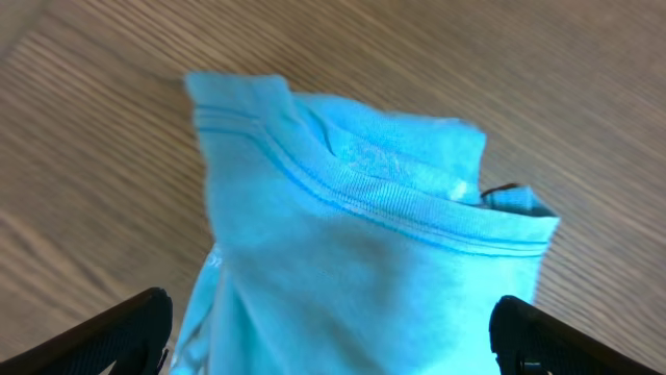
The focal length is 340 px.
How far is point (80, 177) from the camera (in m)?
0.20
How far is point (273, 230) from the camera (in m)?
0.19
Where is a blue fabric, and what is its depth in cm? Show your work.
Pixel: (366, 260)
Endpoints: (211, 224), (548, 241)
Size in the image = √((548 - 211)² + (241 - 224)²) = 337 px
True size ≈ 18.8 cm
Distance from the camera = focal length · true size / size in the image = 340 · 18.8 / 337 = 19.0 cm
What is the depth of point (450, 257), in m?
0.18
